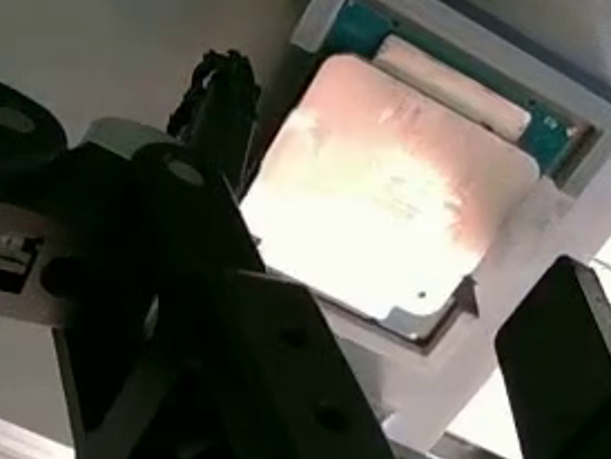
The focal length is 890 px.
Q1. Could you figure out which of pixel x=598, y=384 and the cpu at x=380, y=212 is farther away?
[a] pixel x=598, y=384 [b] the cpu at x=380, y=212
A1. b

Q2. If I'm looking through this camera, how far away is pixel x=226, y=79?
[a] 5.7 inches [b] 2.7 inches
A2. a

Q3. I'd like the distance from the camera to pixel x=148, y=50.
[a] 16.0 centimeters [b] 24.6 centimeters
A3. a

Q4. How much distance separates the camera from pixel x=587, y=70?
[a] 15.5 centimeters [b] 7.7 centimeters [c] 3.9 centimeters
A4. a

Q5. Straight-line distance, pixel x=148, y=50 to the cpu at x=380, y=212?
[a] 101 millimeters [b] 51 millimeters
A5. b

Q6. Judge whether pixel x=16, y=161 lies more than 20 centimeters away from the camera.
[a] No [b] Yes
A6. a

